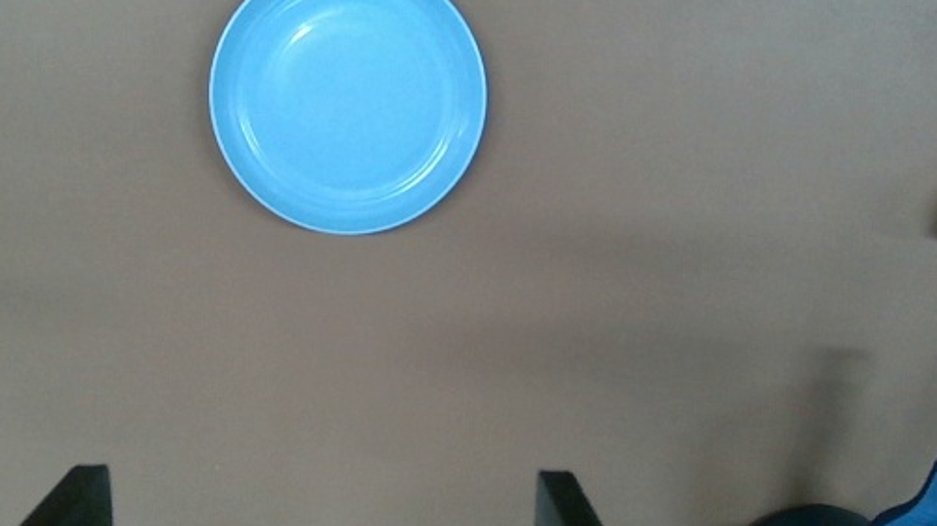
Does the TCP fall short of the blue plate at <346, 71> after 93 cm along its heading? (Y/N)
N.
